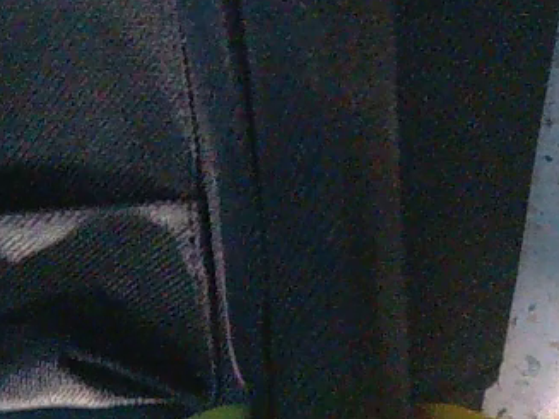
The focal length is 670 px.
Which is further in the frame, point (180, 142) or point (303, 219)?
point (180, 142)

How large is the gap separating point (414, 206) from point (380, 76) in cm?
4.0

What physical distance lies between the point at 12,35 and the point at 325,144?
8.1 cm

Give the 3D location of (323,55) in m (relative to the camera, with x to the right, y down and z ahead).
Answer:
(0.005, -0.016, 0.068)

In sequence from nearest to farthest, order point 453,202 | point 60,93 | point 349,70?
point 349,70 < point 453,202 < point 60,93

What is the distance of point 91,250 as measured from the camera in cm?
13.3

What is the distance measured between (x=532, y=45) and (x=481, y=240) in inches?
1.28

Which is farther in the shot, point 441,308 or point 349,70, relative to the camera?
point 441,308

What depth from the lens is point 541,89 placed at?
0.10m

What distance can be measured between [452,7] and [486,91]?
1.4cm

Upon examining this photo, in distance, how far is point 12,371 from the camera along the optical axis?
5.49 inches

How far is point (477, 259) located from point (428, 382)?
23 mm

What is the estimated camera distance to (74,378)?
0.444ft

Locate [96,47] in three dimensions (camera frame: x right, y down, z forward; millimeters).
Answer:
(-33, -30, 123)

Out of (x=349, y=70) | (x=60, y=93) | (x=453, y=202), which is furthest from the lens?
(x=60, y=93)

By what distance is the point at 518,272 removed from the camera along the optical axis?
117 millimetres

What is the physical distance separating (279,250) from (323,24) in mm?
25

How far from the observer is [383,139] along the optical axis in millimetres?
72

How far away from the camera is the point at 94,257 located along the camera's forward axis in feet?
0.44

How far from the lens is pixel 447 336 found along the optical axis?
11.2cm

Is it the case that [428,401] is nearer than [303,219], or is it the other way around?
[303,219]

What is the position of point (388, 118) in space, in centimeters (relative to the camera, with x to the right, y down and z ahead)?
(1.2, -1.0, 7.2)

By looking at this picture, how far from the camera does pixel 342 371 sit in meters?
0.07
